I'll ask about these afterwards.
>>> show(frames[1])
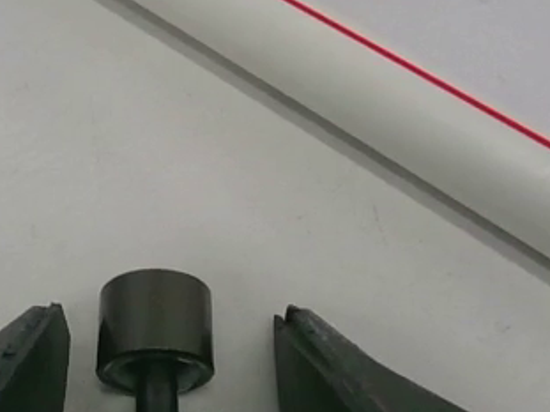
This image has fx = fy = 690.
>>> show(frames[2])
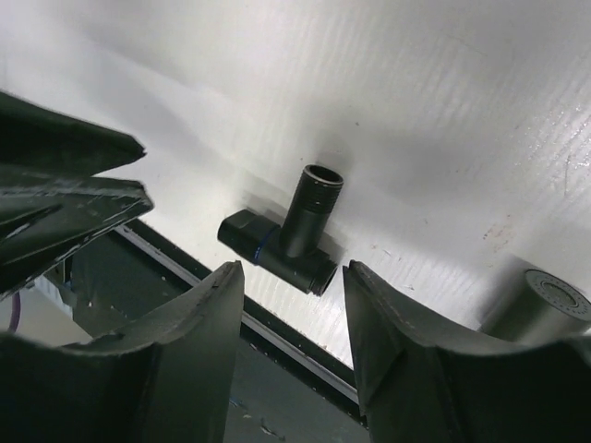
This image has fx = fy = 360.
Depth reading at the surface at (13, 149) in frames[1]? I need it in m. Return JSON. {"estimate_m": 0.173}
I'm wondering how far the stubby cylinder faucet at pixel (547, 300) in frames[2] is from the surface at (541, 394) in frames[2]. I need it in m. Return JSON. {"estimate_m": 0.115}
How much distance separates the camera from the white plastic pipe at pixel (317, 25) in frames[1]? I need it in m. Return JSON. {"estimate_m": 0.185}
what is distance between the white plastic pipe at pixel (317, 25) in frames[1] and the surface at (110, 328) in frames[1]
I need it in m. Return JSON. {"estimate_m": 0.098}
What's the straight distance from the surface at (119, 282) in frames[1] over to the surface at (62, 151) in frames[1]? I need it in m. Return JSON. {"estimate_m": 0.055}
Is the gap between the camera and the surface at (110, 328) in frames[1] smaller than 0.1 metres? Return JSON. {"estimate": false}
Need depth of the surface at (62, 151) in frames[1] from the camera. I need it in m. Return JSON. {"estimate_m": 0.175}
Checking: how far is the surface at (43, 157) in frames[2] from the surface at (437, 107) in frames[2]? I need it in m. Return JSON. {"estimate_m": 0.173}
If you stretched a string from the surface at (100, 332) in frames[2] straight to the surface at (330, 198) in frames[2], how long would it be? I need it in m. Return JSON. {"estimate_m": 0.284}
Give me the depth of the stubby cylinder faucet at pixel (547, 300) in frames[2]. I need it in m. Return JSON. {"estimate_m": 0.129}
